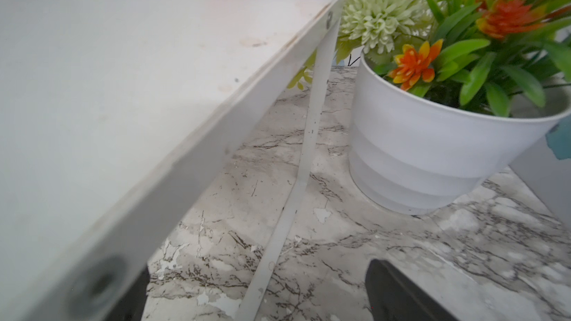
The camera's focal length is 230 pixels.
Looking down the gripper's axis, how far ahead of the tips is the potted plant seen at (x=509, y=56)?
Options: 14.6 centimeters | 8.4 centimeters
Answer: 8.4 centimeters
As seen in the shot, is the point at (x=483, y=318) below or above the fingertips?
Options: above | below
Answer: below
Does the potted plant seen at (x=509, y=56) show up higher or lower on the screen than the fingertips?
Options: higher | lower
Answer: higher
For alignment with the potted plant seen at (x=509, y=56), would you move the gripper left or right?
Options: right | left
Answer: right
